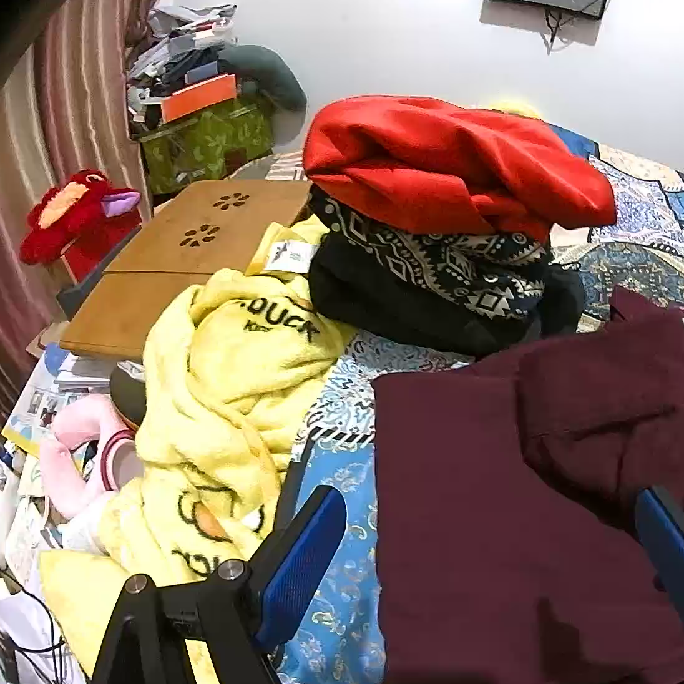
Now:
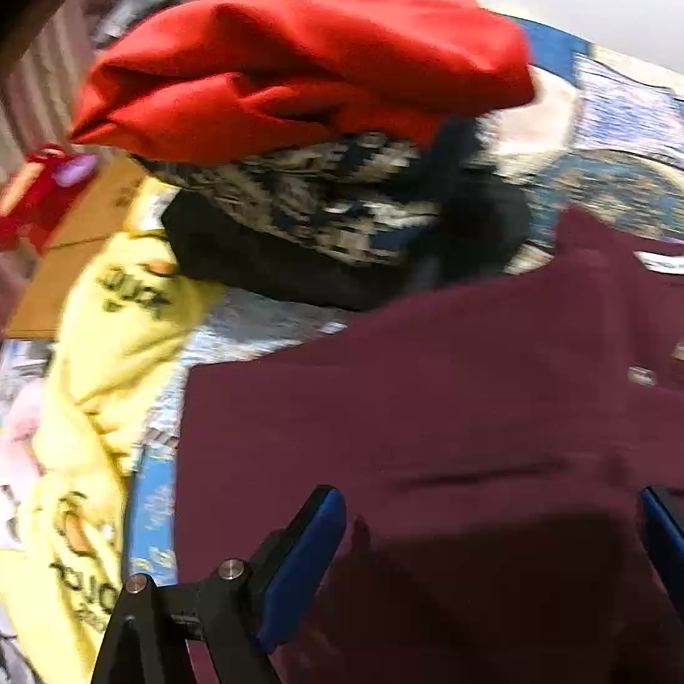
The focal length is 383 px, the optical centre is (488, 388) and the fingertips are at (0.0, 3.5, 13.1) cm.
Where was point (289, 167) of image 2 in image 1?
[463, 246]
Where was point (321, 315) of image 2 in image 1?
[444, 357]
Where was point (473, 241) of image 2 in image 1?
[558, 309]
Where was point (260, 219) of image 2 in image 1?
[424, 278]
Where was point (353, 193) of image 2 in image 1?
[497, 271]
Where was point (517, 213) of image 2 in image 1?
[579, 291]
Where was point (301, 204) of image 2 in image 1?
[463, 272]
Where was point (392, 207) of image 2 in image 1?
[524, 282]
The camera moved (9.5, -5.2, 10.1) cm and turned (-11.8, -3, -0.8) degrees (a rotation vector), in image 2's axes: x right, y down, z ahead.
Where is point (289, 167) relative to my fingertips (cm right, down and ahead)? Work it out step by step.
Match in image 1: (463, 246)
Lens distortion: too large to triangulate
Estimated depth ≈ 14.7 cm
Right of the camera ≈ -9.8 cm
Down from the camera ≈ -10.8 cm
From the fingertips = (right, down, depth) − fingertips = (-9.8, -10.8, 14.7) − (0.0, 3.5, 13.1) = (-9.8, -14.3, 1.6) cm
Would closing now pinch that exact spot? no
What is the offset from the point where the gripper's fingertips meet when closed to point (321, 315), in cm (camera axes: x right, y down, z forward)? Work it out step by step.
Match in image 1: (444, 357)
Lens distortion: too large to triangulate
Estimated depth ≈ 24.3 cm
Right of the camera ≈ -11.6 cm
Down from the camera ≈ -5.0 cm
From the fingertips = (right, down, depth) − fingertips = (-11.6, -5.0, 24.3) − (0.0, 3.5, 13.1) = (-11.6, -8.5, 11.2) cm
Would closing now pinch that exact spot? no
